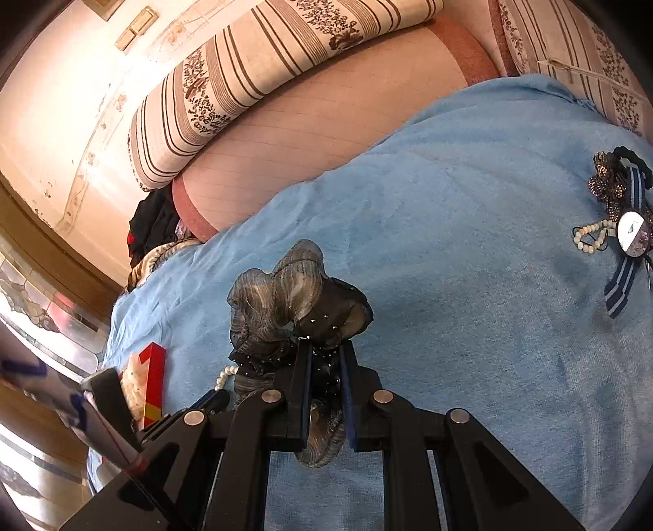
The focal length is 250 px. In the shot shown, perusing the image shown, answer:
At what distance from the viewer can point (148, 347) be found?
358 millimetres

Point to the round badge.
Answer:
(631, 233)

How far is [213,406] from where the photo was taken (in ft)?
0.708

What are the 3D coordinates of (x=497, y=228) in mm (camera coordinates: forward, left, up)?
(167, -145, 44)

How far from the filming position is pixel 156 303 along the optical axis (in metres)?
0.510

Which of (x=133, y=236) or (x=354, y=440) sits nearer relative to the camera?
(x=354, y=440)

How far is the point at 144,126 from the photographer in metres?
0.389

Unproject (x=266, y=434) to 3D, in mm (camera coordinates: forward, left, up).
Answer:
(63, 17, -45)

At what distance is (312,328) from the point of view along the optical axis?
0.108 meters

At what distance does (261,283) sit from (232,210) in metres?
0.449

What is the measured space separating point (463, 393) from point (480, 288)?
0.076 metres

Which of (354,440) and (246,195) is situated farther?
(246,195)

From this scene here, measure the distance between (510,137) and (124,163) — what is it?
109.5 centimetres

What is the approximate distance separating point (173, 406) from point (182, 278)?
1.043 ft

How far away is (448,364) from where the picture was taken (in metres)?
0.143

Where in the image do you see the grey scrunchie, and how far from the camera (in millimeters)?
(294,294), 105 millimeters

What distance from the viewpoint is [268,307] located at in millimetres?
111

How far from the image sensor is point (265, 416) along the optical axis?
0.068 m

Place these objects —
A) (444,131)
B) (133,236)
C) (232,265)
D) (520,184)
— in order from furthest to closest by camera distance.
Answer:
(133,236) → (232,265) → (444,131) → (520,184)
